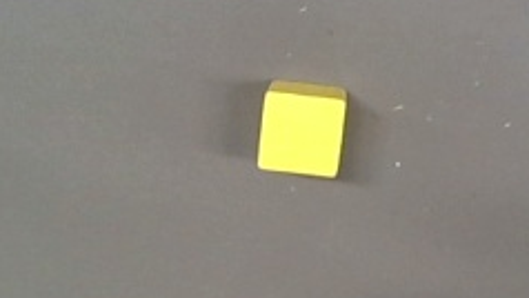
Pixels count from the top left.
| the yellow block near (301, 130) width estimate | 4.9cm |
